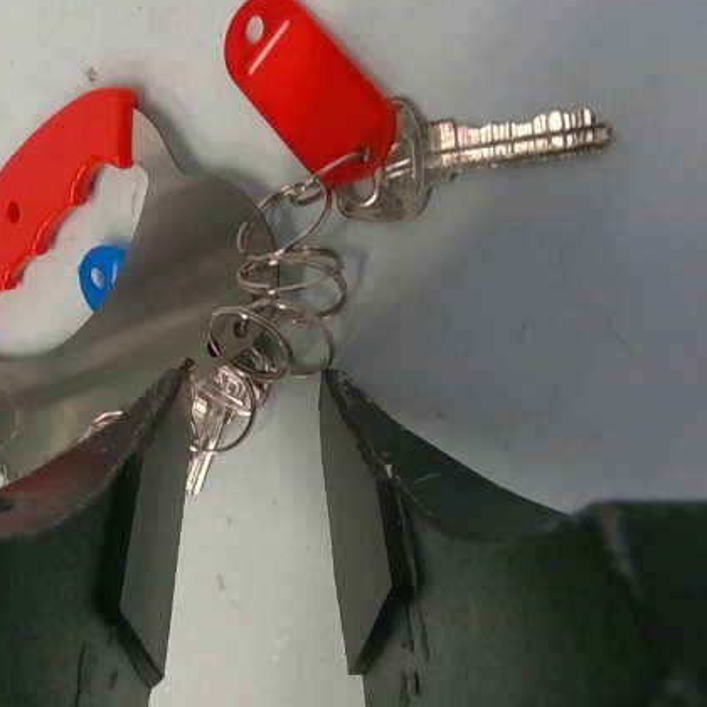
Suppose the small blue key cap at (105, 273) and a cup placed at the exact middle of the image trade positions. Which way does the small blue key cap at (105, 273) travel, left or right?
right
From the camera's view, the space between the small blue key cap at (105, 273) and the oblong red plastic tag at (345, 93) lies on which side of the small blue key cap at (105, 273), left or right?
right
